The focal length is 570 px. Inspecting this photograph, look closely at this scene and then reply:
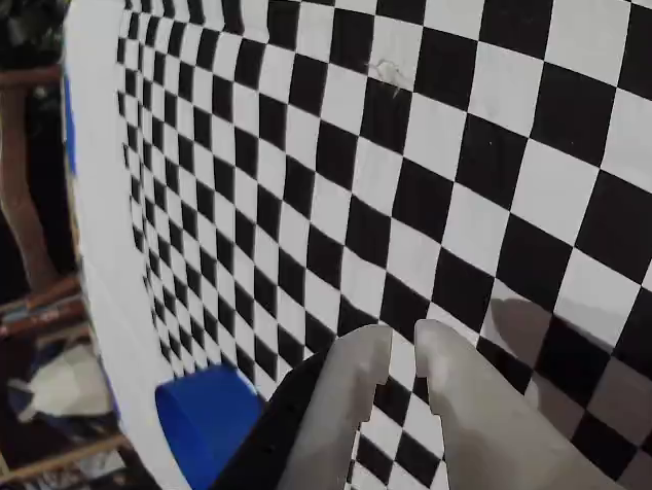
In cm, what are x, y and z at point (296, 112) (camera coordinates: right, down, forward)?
(-1.1, -4.8, 20.1)

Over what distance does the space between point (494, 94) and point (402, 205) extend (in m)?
0.049

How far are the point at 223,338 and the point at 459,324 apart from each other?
18.2 centimetres

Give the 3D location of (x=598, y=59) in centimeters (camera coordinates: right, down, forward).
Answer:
(6.0, -4.2, 10.7)

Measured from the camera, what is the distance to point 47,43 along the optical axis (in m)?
0.839

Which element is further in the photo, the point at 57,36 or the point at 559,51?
the point at 57,36

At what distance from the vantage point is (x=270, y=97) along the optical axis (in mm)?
212

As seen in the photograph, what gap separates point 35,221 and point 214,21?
650 mm

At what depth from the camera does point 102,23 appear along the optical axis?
14.92 inches

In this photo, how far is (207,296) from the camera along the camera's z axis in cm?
31.7

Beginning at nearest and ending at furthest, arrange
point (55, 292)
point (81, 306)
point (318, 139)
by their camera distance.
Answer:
1. point (318, 139)
2. point (55, 292)
3. point (81, 306)

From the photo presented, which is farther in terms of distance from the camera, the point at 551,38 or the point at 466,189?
the point at 466,189

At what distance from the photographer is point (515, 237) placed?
140 mm

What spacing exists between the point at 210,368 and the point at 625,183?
0.268 m

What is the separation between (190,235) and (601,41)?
0.824ft

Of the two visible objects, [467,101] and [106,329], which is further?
[106,329]

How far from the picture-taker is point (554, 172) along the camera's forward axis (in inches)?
4.92

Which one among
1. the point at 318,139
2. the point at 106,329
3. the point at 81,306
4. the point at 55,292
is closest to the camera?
the point at 318,139

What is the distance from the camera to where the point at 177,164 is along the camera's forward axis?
0.302 metres

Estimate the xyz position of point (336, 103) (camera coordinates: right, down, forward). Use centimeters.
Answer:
(0.3, -4.7, 18.2)

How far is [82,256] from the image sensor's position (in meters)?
0.610

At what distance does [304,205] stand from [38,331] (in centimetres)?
142.7

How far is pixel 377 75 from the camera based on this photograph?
0.164 metres
